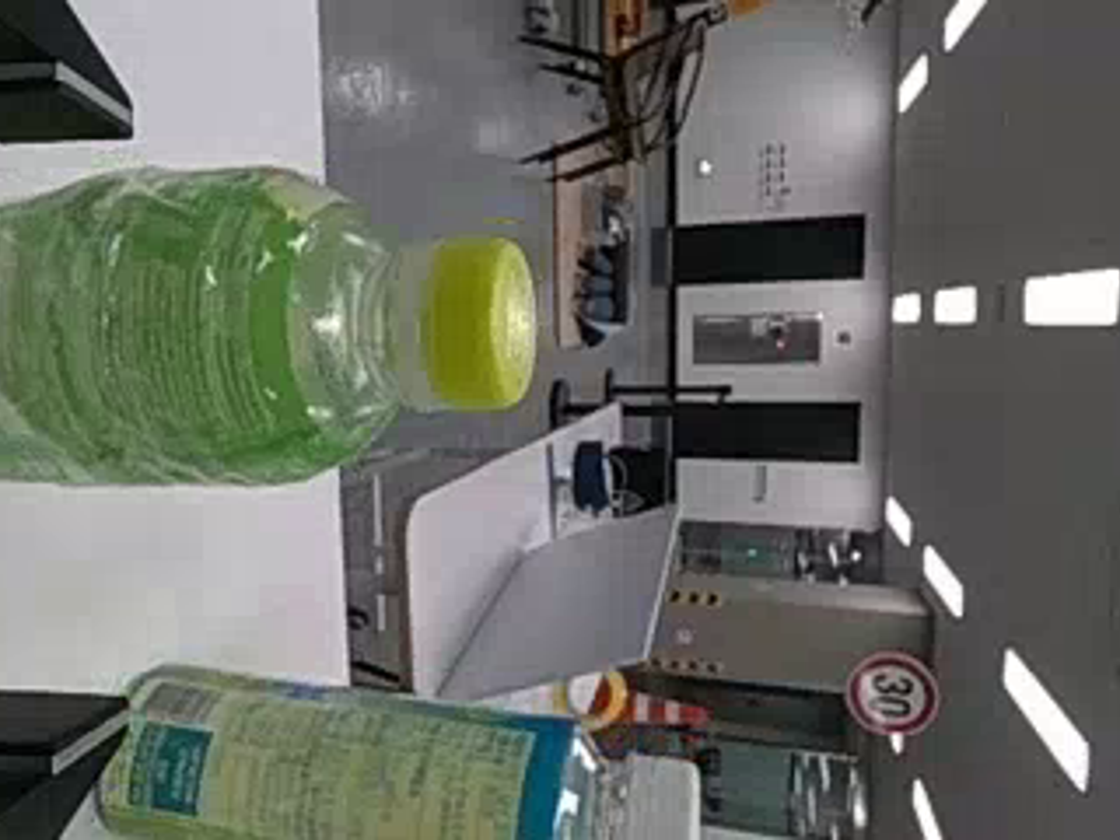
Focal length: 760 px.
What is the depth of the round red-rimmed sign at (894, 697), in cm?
426.9
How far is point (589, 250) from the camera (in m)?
4.85
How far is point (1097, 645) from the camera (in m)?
3.80
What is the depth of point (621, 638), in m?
0.74
